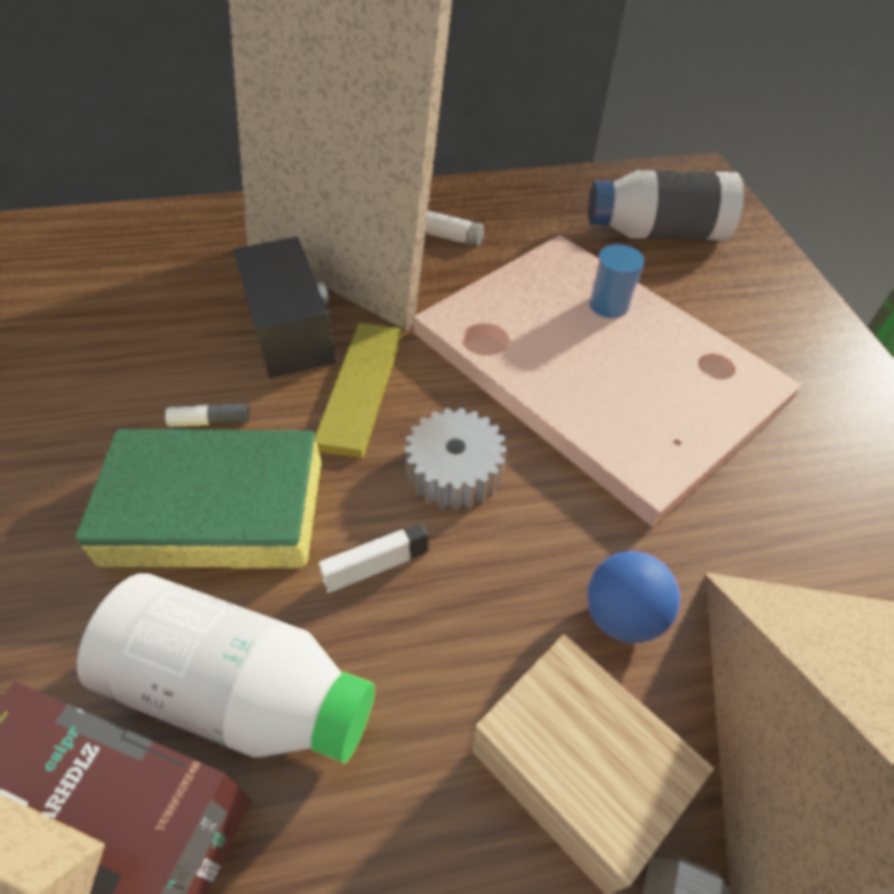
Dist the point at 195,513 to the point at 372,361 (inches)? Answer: 5.6 inches
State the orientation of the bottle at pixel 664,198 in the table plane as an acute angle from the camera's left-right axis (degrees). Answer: 1°
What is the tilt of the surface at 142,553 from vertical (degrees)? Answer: 1°
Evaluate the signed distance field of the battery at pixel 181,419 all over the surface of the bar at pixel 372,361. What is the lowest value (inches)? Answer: 1.6 inches
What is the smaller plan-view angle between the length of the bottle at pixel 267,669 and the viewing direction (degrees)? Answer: 72°
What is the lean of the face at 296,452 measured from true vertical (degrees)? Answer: 90°
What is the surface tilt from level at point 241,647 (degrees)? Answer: 10°
